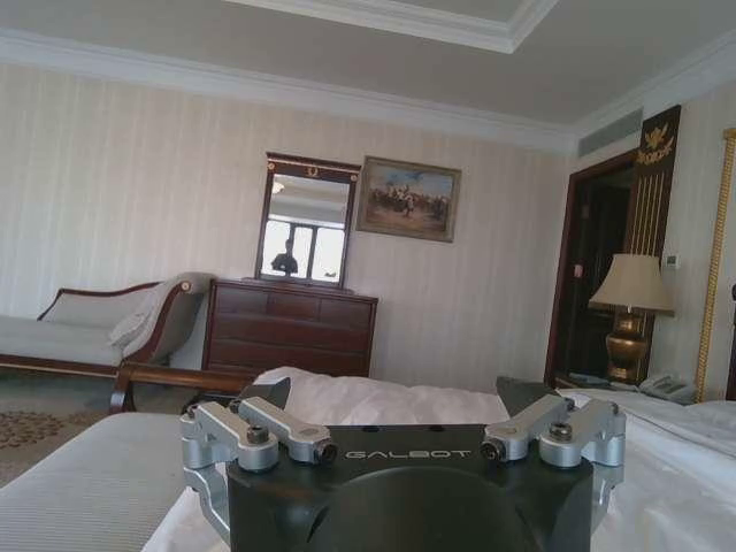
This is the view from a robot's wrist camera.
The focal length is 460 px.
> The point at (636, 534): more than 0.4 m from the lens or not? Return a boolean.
true
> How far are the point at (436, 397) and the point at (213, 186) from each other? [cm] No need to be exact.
Straight line: 270 cm.
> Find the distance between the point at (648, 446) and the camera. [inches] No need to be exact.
The camera is 49 in from the point at (648, 446).
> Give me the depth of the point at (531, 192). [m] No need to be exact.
3.84 m from the camera.
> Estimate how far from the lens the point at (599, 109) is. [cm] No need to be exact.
Estimated at 342 cm.
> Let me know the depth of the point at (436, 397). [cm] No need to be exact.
Approximately 156 cm.
